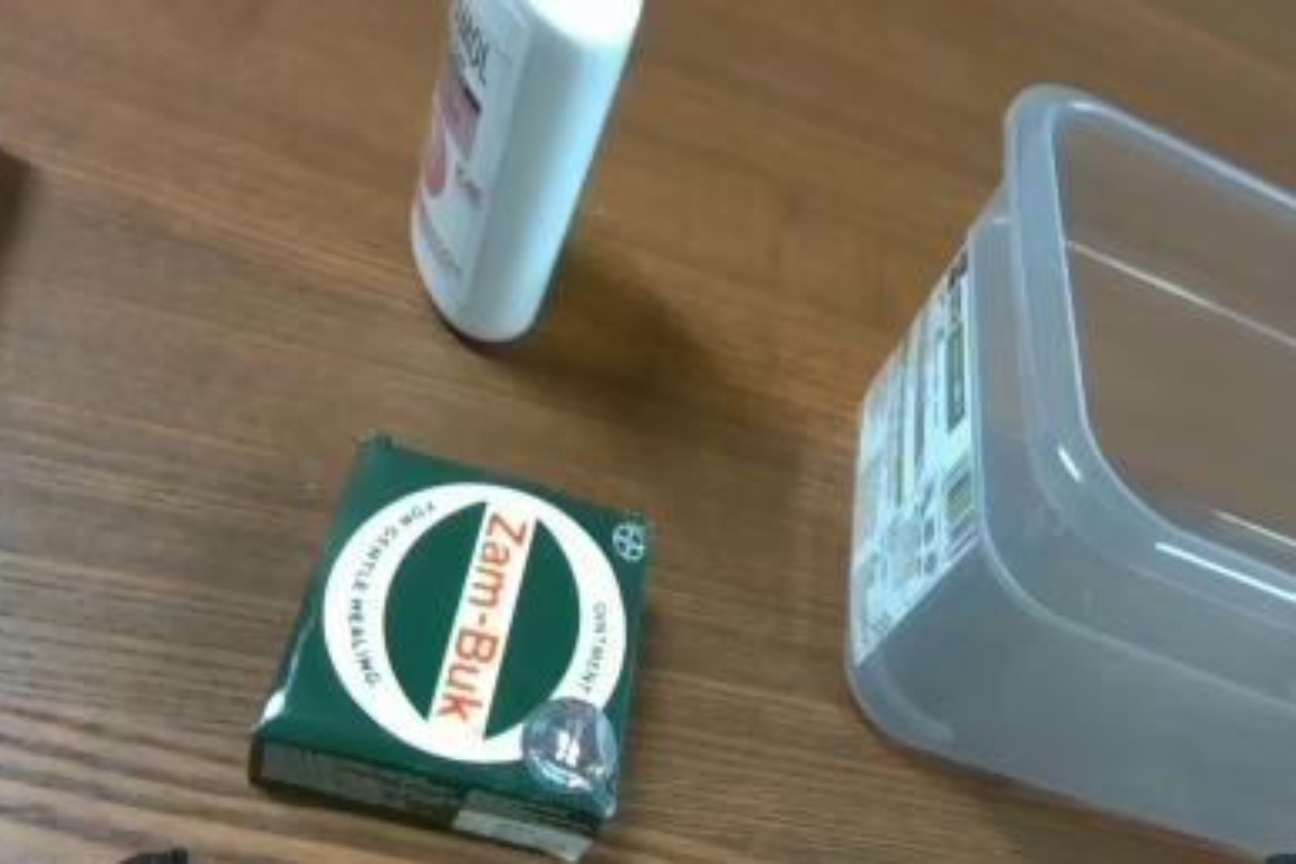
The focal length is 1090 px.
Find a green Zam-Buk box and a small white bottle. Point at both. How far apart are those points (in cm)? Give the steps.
Green Zam-Buk box: pixel (447, 708), depth ≈ 18.8 cm
Small white bottle: pixel (507, 189), depth ≈ 23.0 cm
Offset in the image plane ≈ 10.3 cm
Depth offset = 23.0 - 18.8 = 4.2 cm
Straight-line distance = √(offset in the image plane² + depth offset²) = √(10.3² + 4.2²) = 11.1 cm
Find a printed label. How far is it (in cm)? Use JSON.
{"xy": [483, 51], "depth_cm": 20.9}
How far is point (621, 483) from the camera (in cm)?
26.3
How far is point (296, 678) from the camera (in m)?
0.18
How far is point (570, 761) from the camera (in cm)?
19.1
